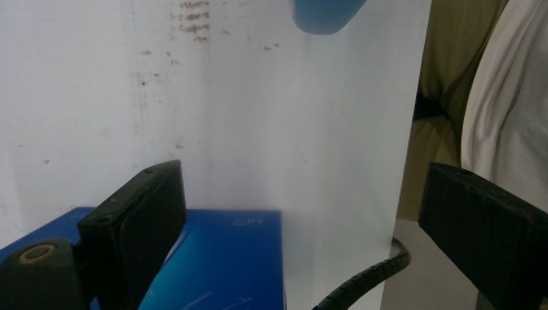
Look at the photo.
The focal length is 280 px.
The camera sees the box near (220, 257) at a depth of 24.2 cm.
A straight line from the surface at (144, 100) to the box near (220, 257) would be 18.6 cm long.
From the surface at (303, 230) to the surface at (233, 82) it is 19.2 cm.
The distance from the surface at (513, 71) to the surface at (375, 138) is 21.7 cm.
